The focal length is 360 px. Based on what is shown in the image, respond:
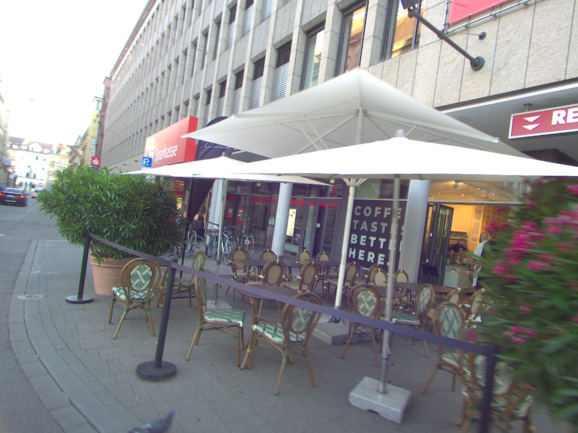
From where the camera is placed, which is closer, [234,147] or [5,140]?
[234,147]

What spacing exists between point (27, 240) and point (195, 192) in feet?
26.2

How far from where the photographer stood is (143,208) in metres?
5.27

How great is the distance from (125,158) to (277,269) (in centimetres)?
3439

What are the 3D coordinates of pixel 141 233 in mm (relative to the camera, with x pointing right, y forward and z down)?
(-2214, 5370, 251)

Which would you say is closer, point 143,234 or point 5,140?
point 143,234

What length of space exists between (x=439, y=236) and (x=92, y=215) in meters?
9.10

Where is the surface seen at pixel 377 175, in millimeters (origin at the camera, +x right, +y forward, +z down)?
(490, 1970, -218)

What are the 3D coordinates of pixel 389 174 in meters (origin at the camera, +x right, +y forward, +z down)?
(0.55, 1.95, -0.22)

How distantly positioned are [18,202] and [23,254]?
25994 mm

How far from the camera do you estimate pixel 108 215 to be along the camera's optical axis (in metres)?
5.17

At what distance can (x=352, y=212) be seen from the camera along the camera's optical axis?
525 centimetres

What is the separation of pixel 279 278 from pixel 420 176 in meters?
3.98

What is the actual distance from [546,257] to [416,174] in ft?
2.32

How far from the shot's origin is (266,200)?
18.3 meters

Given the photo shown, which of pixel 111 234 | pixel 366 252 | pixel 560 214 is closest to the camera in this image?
pixel 560 214

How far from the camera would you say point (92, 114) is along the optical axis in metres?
66.0

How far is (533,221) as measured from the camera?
1998mm

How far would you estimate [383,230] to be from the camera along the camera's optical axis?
1177 cm

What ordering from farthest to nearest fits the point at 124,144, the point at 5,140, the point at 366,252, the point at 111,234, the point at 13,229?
the point at 5,140 → the point at 124,144 → the point at 13,229 → the point at 366,252 → the point at 111,234

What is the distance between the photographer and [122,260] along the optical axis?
5.44 metres

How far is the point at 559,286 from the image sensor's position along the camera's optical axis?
1560 millimetres

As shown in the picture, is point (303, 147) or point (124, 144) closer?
point (303, 147)
